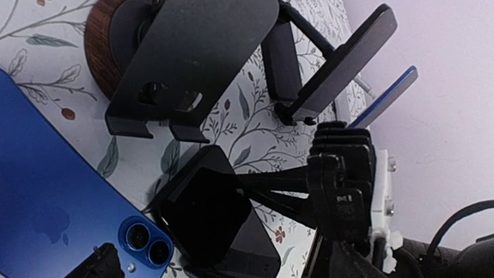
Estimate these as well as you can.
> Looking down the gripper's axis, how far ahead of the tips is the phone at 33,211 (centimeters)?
Roughly 1.6 centimeters ahead of the tips.
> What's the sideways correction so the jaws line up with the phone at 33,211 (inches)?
That's 3.4 inches left.
